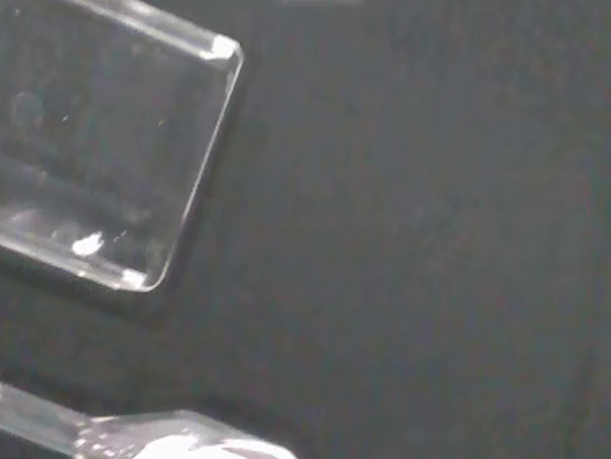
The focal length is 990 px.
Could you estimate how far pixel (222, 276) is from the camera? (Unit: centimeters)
33.7 cm
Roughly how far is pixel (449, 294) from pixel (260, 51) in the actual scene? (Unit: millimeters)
113 mm
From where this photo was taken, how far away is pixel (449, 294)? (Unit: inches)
14.3 in
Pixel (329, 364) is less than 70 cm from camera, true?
yes
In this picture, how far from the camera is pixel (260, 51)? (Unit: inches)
14.3 in
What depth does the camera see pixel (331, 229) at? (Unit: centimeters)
35.4 cm
